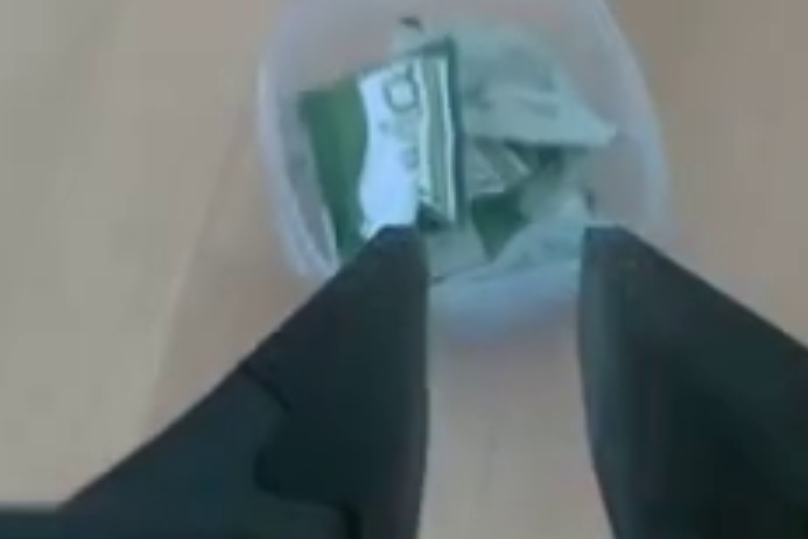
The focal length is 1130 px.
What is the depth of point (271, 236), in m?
0.297
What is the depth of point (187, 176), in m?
0.306
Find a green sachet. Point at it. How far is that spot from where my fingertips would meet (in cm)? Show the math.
Where the fingertips would meet: pixel (499, 315), depth ≈ 10.9 cm
Green sachet: pixel (379, 120), depth ≈ 25.8 cm
Ahead = object depth − fingertip depth = 25.8 − 10.9 = 14.9 cm
Right of the fingertips ≈ -1.3 cm
Down from the fingertips ≈ -1.9 cm
Total distance = √(ahead² + right² + down²) = √(14.9² + (-1.3)² + (-1.9)²) = 15.1 cm
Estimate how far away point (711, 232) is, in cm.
29.6
